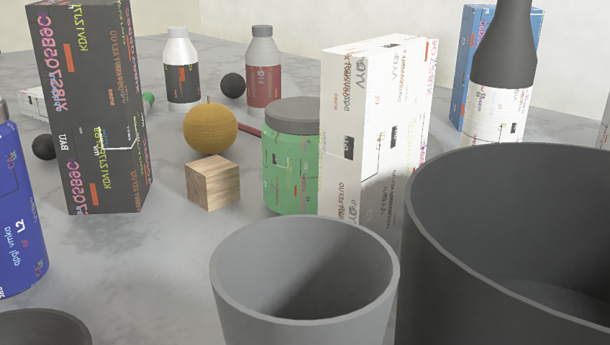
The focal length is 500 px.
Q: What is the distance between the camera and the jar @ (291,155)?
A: Around 44.6 cm
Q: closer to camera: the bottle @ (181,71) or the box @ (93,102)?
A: The box
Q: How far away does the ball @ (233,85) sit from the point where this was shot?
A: Around 82.0 cm
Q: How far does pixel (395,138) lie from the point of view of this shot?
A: Around 37.8 cm
